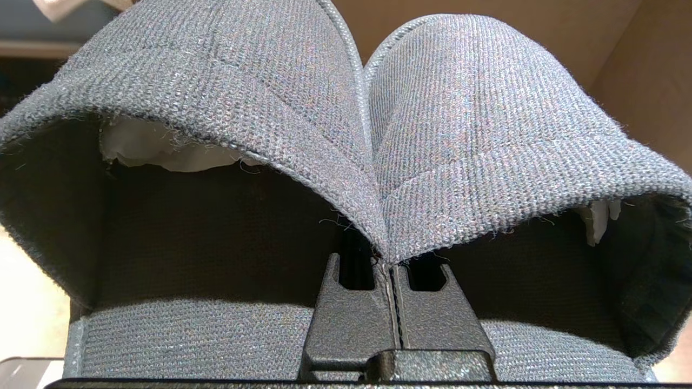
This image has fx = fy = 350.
the spot at pixel column 600, row 52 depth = 107.9 centimetres.
farther target (the spot at pixel column 41, row 368, the spot at pixel column 564, row 29) = The spot at pixel column 564, row 29.
3D distance between the spot at pixel column 579, row 64 and the spot at pixel column 600, row 52 = 6.0 centimetres.
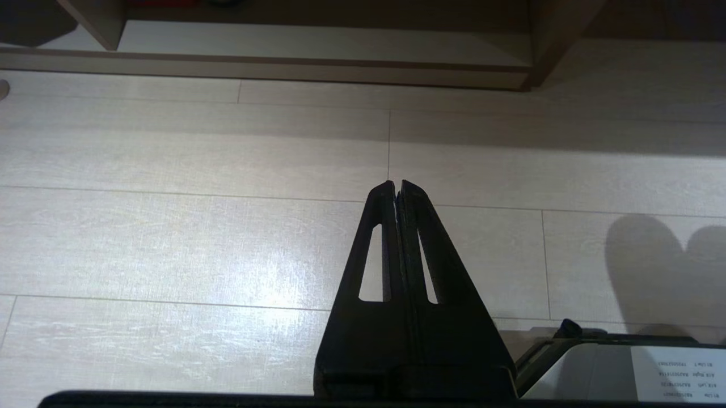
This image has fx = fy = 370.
the spot at pixel column 110, row 308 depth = 62.5 centimetres.
3D distance between the spot at pixel column 287, row 107 and the spot at pixel column 110, row 308 = 47.6 centimetres.
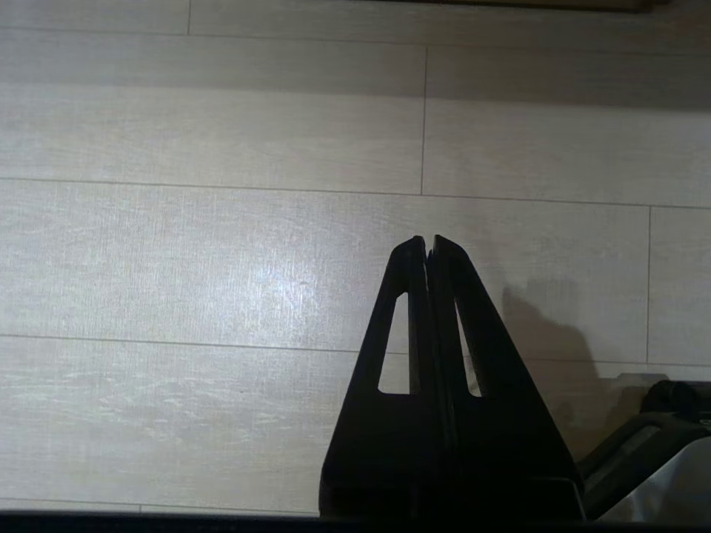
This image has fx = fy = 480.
the spot at pixel column 306, row 366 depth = 58.5 centimetres.
3D distance between the spot at pixel column 306, row 366 and the spot at pixel column 308, row 62 = 37.6 centimetres.
